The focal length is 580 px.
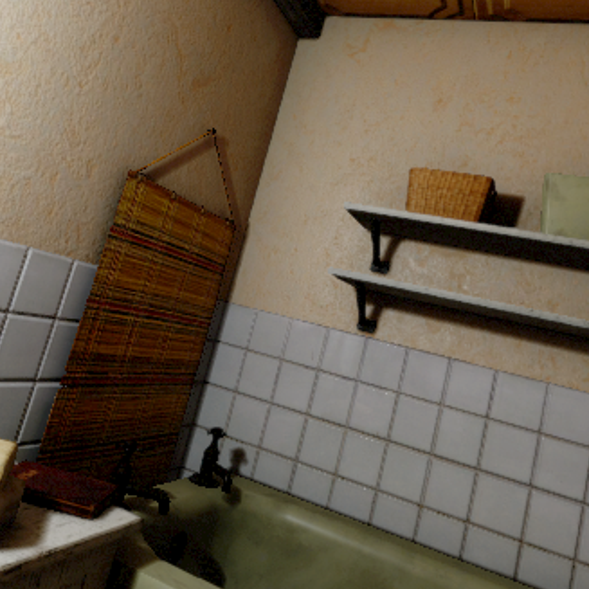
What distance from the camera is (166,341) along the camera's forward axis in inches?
89.2

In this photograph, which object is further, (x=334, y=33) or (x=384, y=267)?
(x=334, y=33)

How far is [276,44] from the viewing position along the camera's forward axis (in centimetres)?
255

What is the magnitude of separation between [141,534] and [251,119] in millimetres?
1660

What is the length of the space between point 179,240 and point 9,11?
3.22ft

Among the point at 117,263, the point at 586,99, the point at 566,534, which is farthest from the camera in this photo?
the point at 586,99

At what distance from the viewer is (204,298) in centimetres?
244

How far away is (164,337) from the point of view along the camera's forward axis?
7.38ft

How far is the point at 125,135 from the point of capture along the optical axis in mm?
1836

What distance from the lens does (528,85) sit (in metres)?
2.28

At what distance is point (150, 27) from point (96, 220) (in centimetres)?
65

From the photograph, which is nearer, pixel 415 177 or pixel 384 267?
pixel 415 177

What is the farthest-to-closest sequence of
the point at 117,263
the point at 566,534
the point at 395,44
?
the point at 395,44, the point at 566,534, the point at 117,263

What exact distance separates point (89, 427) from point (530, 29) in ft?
7.60

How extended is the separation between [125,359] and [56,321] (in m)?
0.34

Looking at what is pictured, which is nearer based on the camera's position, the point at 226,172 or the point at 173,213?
the point at 173,213

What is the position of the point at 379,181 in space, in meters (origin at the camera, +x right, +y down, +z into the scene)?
(0.37, -0.51, 2.47)

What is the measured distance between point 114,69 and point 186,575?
1.42 meters

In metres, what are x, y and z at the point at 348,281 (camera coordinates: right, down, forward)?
(0.22, -0.06, 2.28)

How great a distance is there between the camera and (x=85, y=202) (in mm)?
1759

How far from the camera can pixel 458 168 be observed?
235cm

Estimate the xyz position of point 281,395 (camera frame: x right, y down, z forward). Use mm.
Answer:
(-49, 409, 2510)

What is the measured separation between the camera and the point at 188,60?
202 cm
